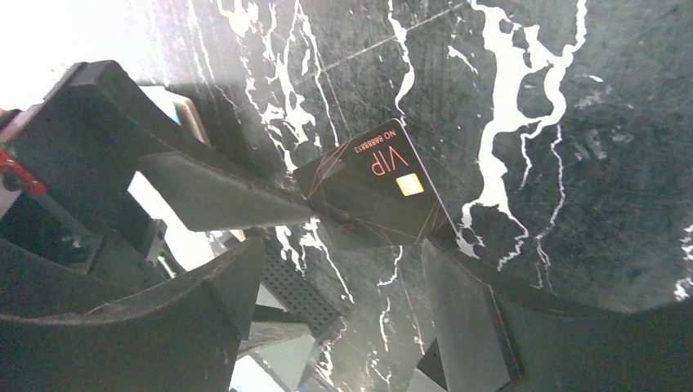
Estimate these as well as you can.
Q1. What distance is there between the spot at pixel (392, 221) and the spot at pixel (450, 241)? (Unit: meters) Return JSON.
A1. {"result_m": 0.029}

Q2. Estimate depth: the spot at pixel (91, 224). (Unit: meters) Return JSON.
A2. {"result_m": 0.143}

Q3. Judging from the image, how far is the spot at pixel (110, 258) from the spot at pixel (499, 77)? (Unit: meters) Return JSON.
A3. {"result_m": 0.166}

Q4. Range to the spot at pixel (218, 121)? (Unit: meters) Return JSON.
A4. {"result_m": 0.230}

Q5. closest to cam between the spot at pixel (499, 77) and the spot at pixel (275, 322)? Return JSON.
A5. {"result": "spot at pixel (499, 77)"}

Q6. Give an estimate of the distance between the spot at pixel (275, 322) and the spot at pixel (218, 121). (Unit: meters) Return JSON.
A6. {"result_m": 0.142}

